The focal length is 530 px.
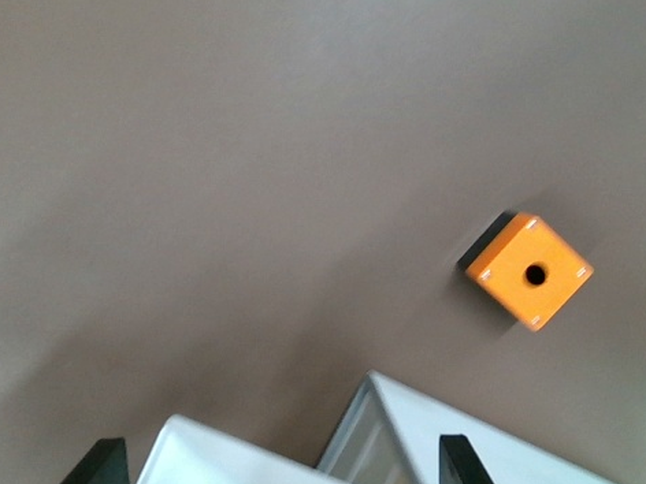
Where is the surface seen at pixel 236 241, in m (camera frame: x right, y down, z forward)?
(-0.083, 0.000, 0.508)

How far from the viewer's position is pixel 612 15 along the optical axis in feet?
1.619

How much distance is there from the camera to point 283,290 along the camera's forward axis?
0.519 meters

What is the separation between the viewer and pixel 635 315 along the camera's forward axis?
0.546 metres

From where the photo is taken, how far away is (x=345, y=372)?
1.759 feet

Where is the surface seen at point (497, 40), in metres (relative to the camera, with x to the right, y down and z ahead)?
(0.161, -0.186, 0.491)

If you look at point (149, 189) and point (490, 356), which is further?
point (490, 356)

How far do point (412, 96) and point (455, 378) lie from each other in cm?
28.5

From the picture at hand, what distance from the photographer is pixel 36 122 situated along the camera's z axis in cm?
47.9

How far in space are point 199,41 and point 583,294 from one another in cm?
44.7

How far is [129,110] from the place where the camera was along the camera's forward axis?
1.584 ft

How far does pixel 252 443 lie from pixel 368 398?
0.450 feet

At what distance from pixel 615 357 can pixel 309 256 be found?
0.339 meters

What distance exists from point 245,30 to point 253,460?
0.364 meters

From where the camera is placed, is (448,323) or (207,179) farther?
(448,323)

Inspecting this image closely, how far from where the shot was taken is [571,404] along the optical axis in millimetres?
558

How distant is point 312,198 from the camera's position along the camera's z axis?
0.506 m

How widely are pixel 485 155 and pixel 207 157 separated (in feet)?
0.863

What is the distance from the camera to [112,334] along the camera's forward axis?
514mm

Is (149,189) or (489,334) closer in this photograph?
(149,189)

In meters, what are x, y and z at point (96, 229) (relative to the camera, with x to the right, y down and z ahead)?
(-0.214, -0.012, 0.498)
